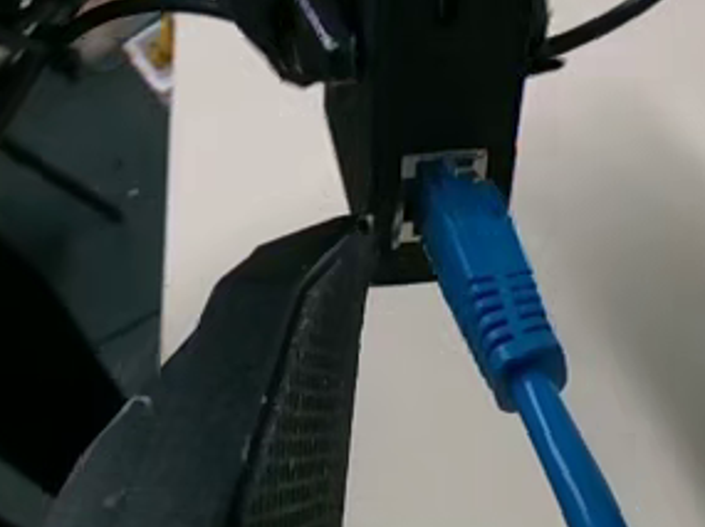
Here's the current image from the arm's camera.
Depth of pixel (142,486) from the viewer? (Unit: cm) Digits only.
6.4
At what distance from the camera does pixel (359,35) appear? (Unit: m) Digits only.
0.127
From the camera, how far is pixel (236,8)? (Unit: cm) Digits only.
15.4
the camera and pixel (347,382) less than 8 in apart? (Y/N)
Y
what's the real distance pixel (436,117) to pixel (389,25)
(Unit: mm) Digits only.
16
